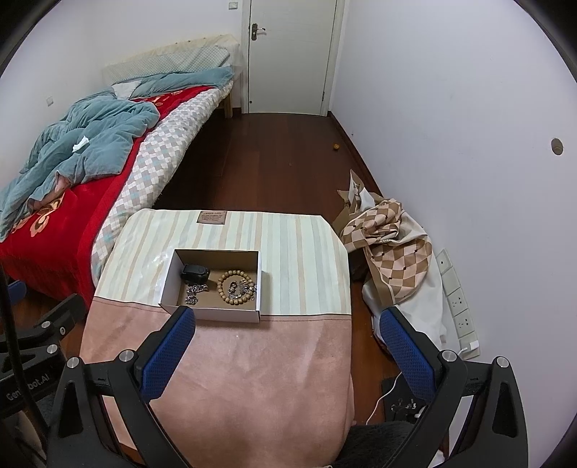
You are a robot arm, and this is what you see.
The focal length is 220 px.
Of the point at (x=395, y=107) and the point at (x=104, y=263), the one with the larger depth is the point at (x=395, y=107).
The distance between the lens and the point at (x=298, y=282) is 464 mm.
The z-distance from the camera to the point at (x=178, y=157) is 784 mm.
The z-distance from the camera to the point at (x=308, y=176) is 1438 mm.
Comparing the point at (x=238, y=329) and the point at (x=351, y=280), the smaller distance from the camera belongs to the point at (x=238, y=329).
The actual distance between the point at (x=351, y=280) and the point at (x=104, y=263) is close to 956 mm.
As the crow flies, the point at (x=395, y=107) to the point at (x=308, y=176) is 733 mm.
